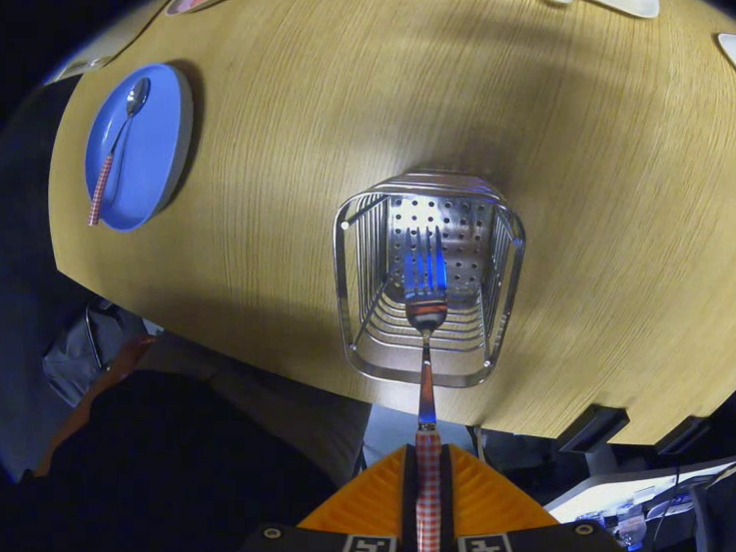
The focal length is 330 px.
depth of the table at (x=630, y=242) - 17cm.
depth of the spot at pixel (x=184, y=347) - 38cm.
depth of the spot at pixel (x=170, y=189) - 26cm.
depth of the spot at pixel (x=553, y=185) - 18cm.
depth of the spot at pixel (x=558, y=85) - 15cm.
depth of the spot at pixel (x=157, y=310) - 37cm.
